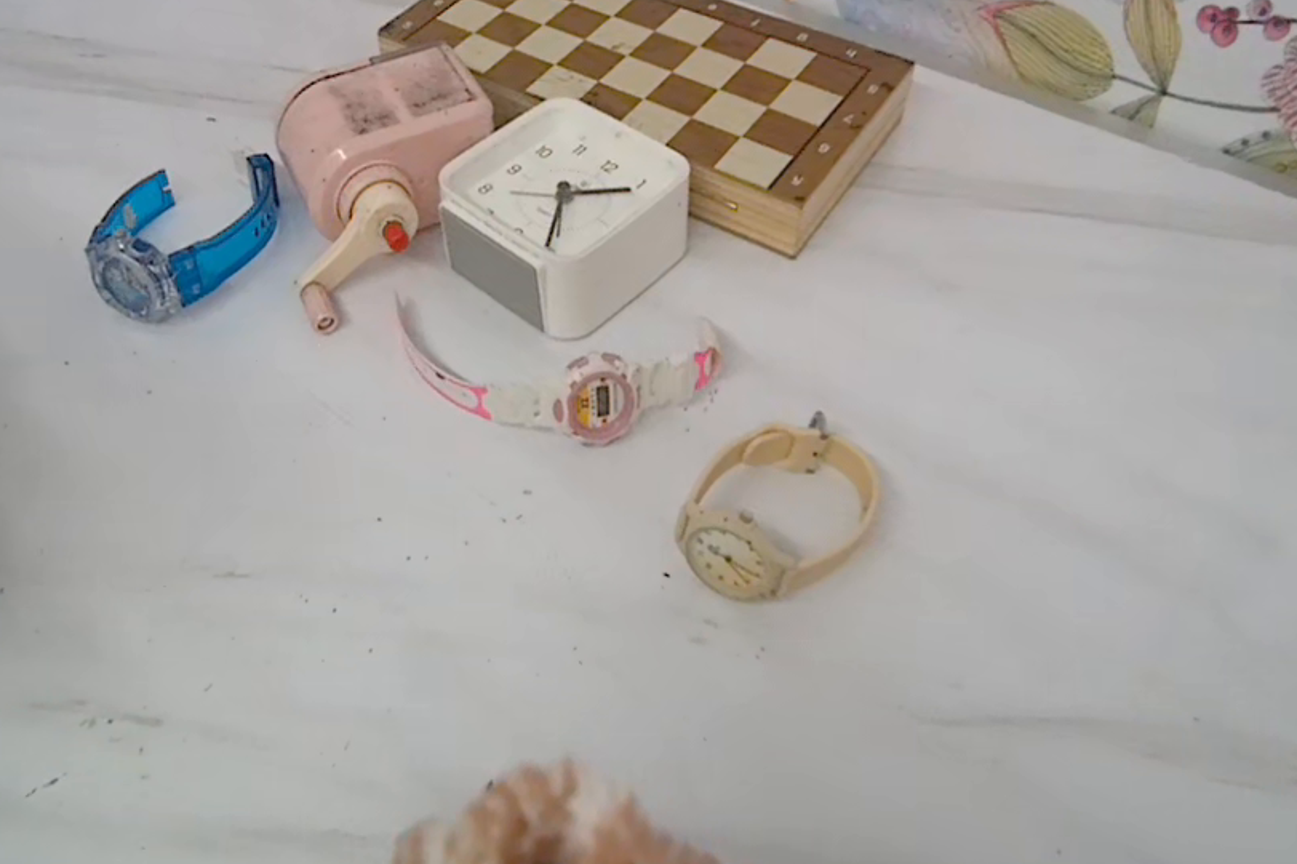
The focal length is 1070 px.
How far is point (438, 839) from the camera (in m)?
0.089
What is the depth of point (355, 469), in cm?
40.3
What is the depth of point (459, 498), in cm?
39.2
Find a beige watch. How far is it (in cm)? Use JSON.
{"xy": [744, 565], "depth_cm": 35.3}
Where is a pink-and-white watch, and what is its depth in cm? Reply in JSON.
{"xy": [606, 392], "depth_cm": 39.6}
